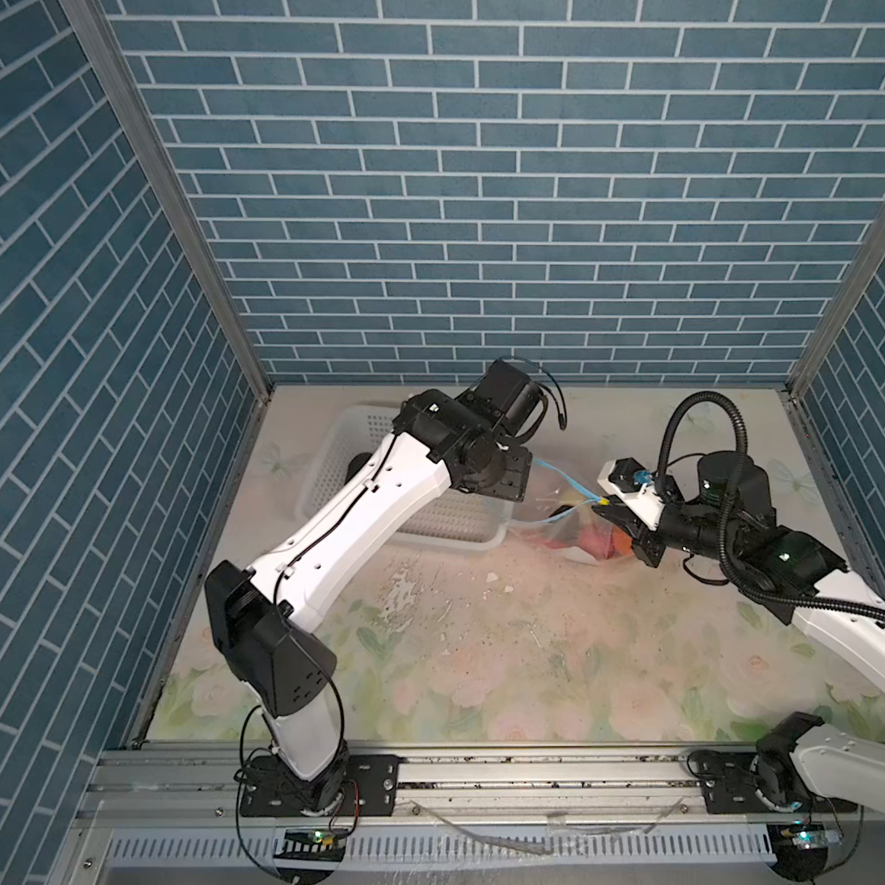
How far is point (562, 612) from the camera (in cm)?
91.1
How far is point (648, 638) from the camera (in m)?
0.888
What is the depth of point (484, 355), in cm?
121.2
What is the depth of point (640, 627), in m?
0.898
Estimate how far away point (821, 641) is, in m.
0.530
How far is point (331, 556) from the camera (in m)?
0.458
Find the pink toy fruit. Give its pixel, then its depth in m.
(599, 538), 0.791 m
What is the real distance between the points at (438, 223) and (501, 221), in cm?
11.0
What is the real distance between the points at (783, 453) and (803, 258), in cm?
37.5
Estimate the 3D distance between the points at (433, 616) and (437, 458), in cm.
49.5
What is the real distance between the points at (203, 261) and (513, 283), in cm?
55.6
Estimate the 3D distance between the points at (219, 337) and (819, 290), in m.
1.175
